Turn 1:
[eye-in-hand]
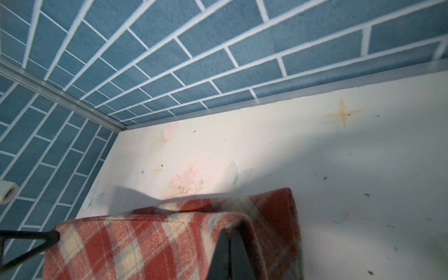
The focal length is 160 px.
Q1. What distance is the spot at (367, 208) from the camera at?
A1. about 13.9 cm

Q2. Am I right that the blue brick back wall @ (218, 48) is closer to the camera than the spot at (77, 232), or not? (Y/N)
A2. Y

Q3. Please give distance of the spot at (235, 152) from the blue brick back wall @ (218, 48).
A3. about 14.2 cm

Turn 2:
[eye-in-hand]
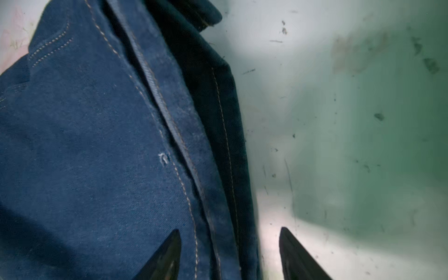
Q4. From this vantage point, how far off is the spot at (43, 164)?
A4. about 14.2 cm

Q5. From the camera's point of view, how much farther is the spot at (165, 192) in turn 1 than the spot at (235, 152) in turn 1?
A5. about 4.9 cm

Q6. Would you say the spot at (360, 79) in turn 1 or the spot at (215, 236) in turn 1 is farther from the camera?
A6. the spot at (360, 79) in turn 1

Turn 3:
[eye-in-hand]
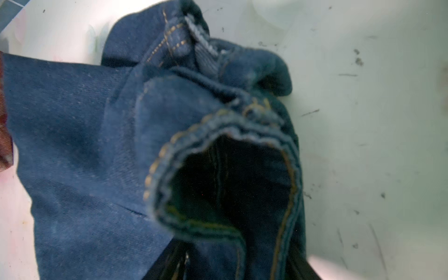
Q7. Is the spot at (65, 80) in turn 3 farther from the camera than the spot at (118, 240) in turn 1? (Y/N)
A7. N

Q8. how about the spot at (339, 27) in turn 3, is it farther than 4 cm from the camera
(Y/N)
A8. Y

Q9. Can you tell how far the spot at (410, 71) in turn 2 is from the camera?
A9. about 8.7 cm

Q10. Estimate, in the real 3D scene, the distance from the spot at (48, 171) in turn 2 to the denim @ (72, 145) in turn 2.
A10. about 4.2 cm

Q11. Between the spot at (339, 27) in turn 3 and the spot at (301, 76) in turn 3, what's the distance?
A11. about 3.0 cm

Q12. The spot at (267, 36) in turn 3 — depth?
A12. about 10.3 cm

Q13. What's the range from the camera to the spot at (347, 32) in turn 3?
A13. about 8.6 cm

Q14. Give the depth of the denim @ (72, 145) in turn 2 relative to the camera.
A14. about 13.0 cm

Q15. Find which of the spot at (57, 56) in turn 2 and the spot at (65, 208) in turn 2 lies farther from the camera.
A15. the spot at (65, 208) in turn 2

